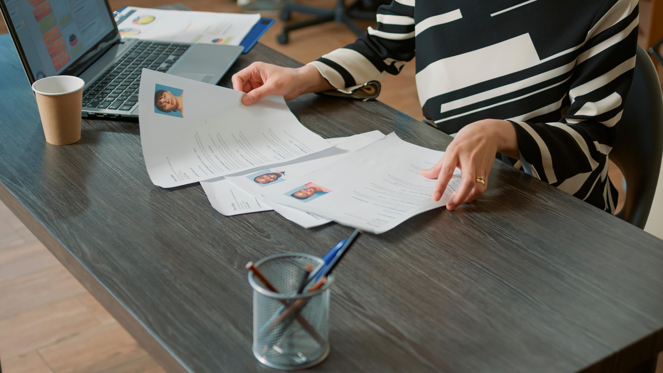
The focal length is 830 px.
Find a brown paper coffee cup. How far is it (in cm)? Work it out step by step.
Pixel: (60, 107)
Endpoints: (57, 75), (63, 144)
Size in the image = sqrt((63 - 57)^2 + (144 - 75)^2) = 69 px
Real size: about 8.6 cm
Distance = focal length * real size / size in the image = 830 * 8.6 / 69 = 103.4 cm
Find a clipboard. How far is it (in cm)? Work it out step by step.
Pixel: (244, 42)
Endpoints: (113, 16), (264, 33)
Size in the image = sqrt((264 - 113)^2 + (33 - 16)^2) = 152 px
Real size: about 25.6 cm
Distance = focal length * real size / size in the image = 830 * 25.6 / 152 = 139.8 cm
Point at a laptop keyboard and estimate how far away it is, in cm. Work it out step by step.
Pixel: (129, 75)
Endpoints: (83, 108), (185, 44)
Size in the image = sqrt((185 - 83)^2 + (108 - 44)^2) = 120 px
Real size: about 17.3 cm
Distance = focal length * real size / size in the image = 830 * 17.3 / 120 = 119.7 cm
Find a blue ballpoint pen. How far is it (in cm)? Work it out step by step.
Pixel: (310, 277)
Endpoints: (258, 334), (347, 238)
Size in the image = sqrt((347 - 258)^2 + (334 - 238)^2) = 131 px
Real size: about 12.1 cm
Distance = focal length * real size / size in the image = 830 * 12.1 / 131 = 76.7 cm
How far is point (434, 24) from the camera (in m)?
1.205
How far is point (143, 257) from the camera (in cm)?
84.3
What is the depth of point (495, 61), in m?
1.168
